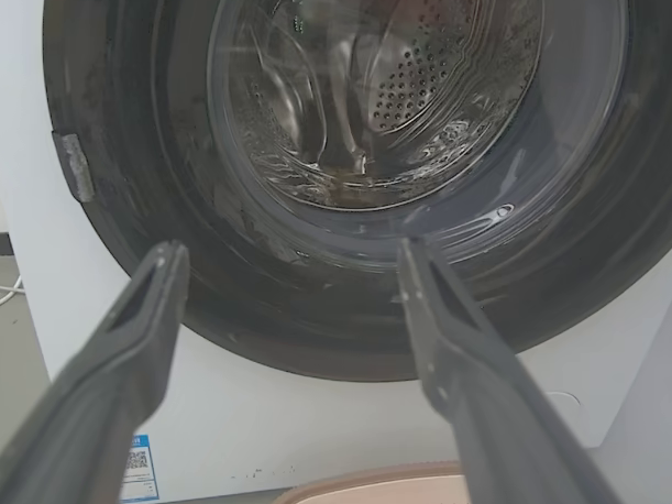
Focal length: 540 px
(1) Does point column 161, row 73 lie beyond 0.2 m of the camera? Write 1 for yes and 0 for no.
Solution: 1
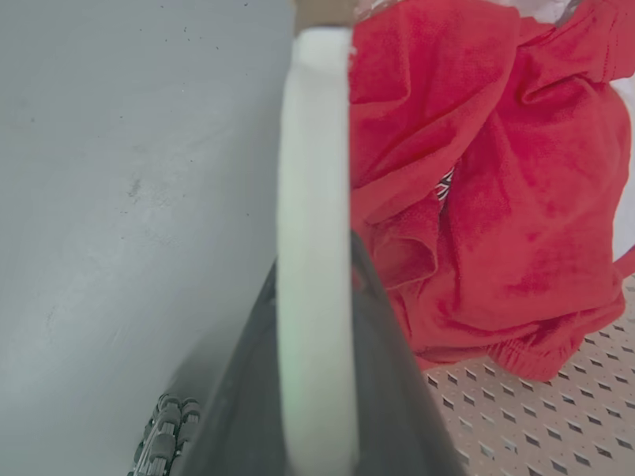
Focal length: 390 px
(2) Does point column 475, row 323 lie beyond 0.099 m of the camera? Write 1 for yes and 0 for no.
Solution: 1
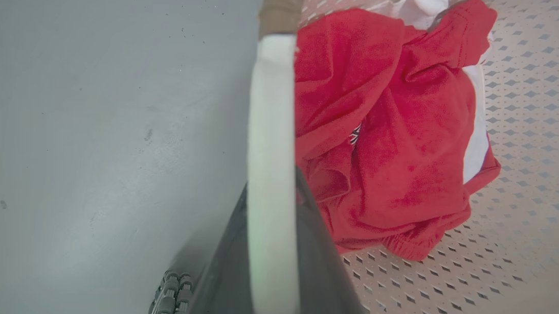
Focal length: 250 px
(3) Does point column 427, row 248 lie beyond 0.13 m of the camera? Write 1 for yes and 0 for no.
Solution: 1
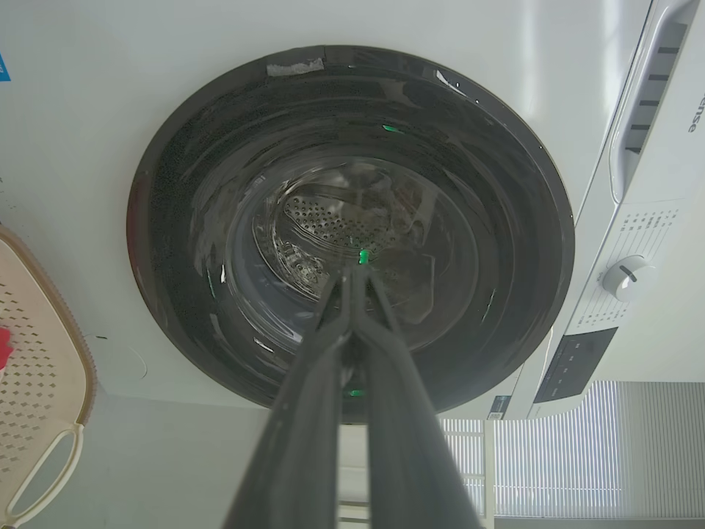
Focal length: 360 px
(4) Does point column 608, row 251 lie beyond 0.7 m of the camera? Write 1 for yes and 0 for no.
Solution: 0
